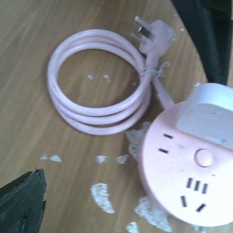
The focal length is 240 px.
**Question:** After going 2 cm forward, am I still short of the white plug at x=231, y=116? (yes/no)
**Answer:** yes

**Question:** The gripper must shift which way to line up with the white plug at x=231, y=116, left or right?
**Answer:** right

**Question:** With respect to the gripper, is the socket at x=198, y=182 located on the left or on the right?
**Answer:** right

